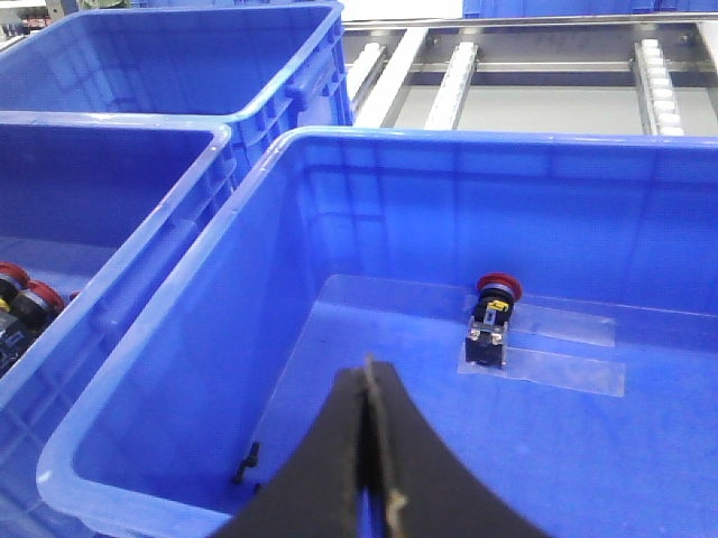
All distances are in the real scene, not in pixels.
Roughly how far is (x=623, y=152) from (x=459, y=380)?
0.210 metres

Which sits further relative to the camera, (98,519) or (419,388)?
(419,388)

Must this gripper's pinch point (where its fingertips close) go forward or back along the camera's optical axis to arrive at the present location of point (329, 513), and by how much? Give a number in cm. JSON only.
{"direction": "back", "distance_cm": 5.1}

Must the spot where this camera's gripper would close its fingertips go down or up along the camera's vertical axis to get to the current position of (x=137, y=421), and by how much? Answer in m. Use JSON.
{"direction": "down", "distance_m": 0.057}

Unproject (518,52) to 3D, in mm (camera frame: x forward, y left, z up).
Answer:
(1012, -297, 372)

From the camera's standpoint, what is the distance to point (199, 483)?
1.184 feet

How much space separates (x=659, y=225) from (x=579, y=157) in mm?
85

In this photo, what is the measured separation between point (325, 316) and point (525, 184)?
21.3cm

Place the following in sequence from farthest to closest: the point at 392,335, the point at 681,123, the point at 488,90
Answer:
the point at 488,90, the point at 681,123, the point at 392,335

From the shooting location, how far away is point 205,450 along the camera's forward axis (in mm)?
365

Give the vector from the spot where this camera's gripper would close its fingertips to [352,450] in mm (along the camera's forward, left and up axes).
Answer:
(-35, 3, 3)

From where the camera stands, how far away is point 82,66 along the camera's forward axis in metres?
0.834

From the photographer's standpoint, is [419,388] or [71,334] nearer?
[71,334]

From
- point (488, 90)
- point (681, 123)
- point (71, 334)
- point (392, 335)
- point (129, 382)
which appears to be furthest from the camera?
point (488, 90)

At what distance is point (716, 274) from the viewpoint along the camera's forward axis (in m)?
0.434

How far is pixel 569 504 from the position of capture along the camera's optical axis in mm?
365

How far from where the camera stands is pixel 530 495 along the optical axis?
0.373m

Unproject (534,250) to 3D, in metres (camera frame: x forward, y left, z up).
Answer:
(0.466, -0.151, 0.005)

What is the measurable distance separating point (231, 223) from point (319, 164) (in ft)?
0.401

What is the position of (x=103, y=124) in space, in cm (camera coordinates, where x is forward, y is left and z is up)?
(51.4, 23.2, 12.1)

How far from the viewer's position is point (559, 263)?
0.469 meters

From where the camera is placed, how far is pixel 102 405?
0.898ft

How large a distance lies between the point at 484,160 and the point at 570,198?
7.2 cm

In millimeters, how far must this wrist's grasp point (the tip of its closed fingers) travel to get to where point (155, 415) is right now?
234

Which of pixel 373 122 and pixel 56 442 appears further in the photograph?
pixel 373 122

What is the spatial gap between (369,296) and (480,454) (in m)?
0.181

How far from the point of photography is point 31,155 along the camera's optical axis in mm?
564
